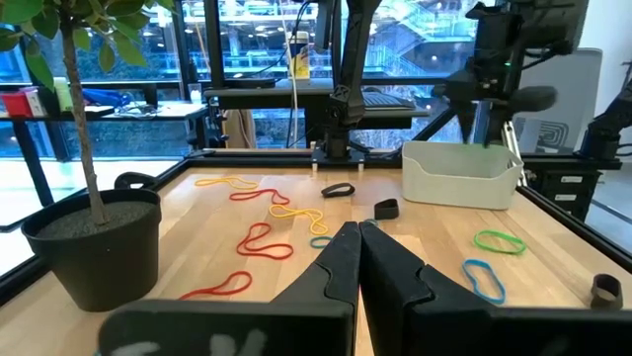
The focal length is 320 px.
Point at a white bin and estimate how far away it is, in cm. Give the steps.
Position in the image: (457, 179)
Endpoints: (403, 172), (517, 178)
Size in pixels = √((517 − 403)² + (178 − 172)²) = 114 px
Physical size ≈ 18.1 cm
Depth = focal length × physical size ÷ size in pixels = 320 × 18.1 ÷ 114 = 50.8 cm
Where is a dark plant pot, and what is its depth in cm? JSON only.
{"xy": [104, 262], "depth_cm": 30.1}
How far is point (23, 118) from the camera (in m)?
2.053
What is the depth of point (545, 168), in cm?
72.4
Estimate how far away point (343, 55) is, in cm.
67.7
